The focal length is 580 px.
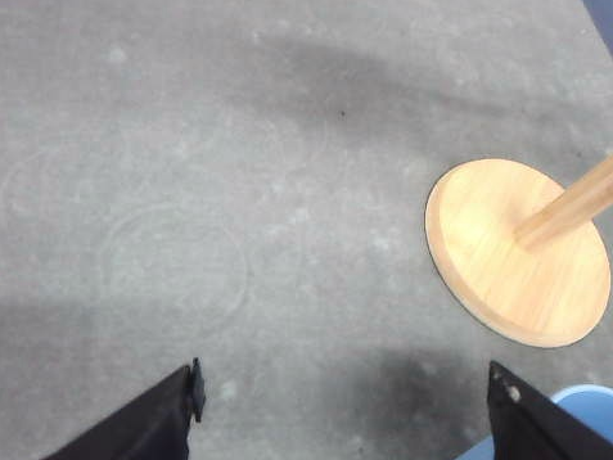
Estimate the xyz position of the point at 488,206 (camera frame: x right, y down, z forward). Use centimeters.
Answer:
(13.5, -1.8, 42.7)

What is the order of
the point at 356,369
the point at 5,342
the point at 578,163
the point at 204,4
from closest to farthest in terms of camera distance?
the point at 5,342
the point at 356,369
the point at 204,4
the point at 578,163

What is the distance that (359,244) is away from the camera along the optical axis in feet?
1.273

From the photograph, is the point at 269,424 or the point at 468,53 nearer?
the point at 269,424

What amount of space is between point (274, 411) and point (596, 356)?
0.241 metres

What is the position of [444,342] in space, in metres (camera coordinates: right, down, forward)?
(0.089, 0.073, 0.371)

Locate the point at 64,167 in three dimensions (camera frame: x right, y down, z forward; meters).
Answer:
(-0.139, -0.036, 0.351)

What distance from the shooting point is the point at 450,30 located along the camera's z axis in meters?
0.540

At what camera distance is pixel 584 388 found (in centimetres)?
25.0

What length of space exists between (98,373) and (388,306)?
0.174 metres

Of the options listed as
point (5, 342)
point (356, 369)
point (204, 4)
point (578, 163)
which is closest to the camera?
point (5, 342)

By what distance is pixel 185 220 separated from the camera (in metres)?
0.358

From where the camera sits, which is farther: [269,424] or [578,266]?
[578,266]

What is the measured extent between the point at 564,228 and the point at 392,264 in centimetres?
12.0

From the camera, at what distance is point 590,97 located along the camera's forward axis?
0.560 metres

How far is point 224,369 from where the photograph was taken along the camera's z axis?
1.048 ft

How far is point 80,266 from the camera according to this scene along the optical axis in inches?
12.76

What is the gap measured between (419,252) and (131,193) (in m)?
0.191

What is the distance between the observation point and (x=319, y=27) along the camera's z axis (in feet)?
1.585

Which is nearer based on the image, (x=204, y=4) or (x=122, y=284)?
(x=122, y=284)

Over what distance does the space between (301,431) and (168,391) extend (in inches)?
8.61

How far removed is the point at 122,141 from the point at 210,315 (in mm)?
124

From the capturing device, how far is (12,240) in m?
0.320
